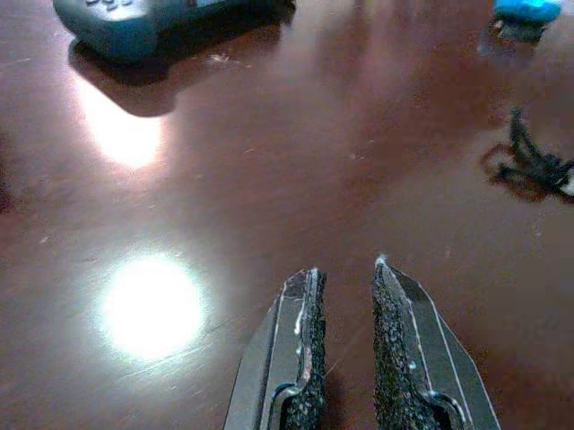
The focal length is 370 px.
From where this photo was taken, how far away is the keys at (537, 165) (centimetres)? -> Depth: 23.3cm.
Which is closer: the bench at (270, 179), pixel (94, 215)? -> Closer: pixel (94, 215)
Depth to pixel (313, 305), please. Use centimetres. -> The depth is 8.7cm.
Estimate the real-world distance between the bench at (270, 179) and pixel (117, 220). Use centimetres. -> Somewhere around 8.0cm.
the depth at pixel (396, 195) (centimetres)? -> Maybe 20.4cm.
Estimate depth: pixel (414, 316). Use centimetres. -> Approximately 8.1cm.
